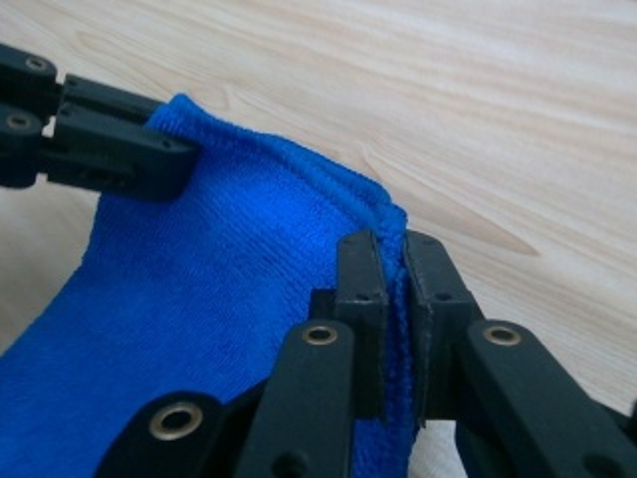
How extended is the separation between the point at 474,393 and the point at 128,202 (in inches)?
5.12

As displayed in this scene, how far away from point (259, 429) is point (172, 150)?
93 mm

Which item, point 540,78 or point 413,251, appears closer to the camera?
point 413,251

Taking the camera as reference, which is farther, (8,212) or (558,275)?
(8,212)

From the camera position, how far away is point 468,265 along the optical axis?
0.16m

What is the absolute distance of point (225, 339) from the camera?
131 mm

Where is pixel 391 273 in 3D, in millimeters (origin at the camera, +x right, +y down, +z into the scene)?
(16, 7, 91)

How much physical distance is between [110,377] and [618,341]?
0.16m

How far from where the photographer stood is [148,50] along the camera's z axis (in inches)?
11.14

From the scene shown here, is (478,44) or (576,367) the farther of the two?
(478,44)

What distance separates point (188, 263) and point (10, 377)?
2.63 inches

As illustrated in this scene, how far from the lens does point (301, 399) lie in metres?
0.06

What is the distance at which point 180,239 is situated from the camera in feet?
0.48

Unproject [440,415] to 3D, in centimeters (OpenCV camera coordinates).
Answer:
(2.2, 3.2, 7.6)

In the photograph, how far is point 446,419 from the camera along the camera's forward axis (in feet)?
0.25

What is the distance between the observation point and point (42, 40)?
312 mm

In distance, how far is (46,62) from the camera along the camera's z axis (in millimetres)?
141

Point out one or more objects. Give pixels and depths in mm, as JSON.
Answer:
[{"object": "cloth", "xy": [217, 299], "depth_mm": 137}]
